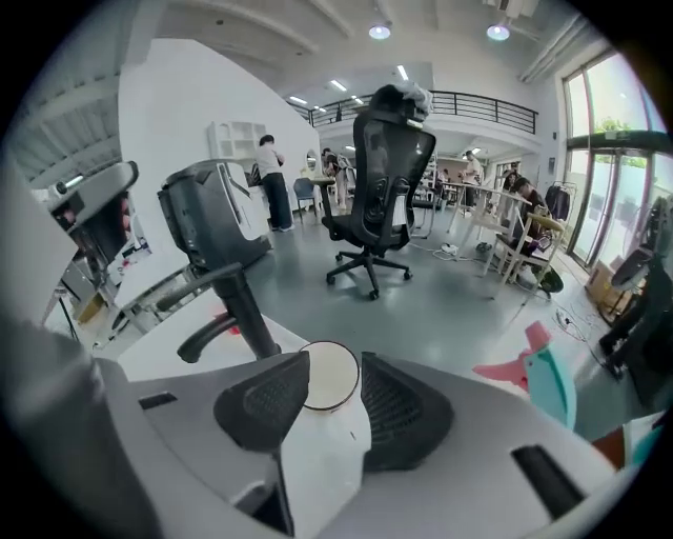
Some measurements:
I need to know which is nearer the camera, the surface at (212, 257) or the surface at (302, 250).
the surface at (212, 257)

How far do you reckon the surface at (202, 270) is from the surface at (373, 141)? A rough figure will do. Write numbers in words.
one hundred seventy centimetres

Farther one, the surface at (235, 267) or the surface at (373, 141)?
the surface at (373, 141)

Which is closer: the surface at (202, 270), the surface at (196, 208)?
the surface at (196, 208)

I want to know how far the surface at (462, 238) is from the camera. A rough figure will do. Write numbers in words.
one hundred ninety-eight centimetres

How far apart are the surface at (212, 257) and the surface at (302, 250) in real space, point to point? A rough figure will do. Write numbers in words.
ninety-two centimetres

